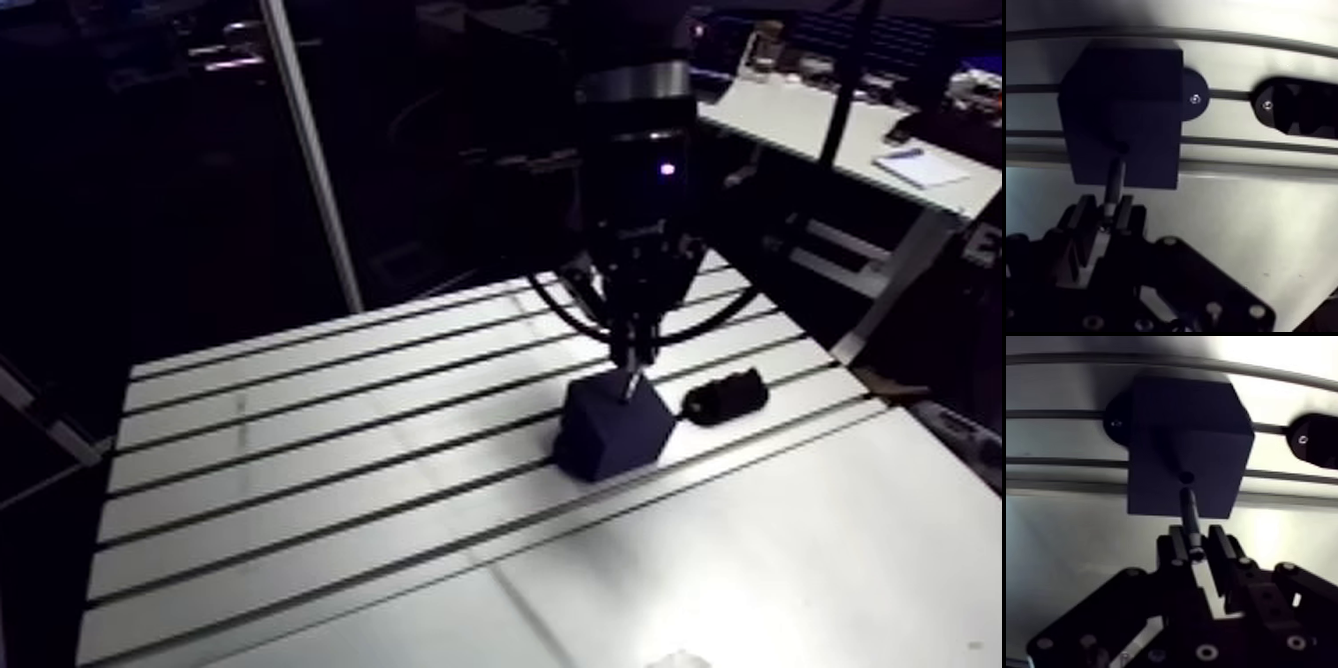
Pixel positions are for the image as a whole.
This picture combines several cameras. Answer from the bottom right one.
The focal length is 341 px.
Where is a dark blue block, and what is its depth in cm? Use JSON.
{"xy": [1187, 442], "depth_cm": 19.5}
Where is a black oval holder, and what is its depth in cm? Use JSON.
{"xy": [1337, 442], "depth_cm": 23.8}
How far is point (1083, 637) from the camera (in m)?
0.096
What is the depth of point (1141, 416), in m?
0.196
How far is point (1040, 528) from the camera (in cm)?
35.4
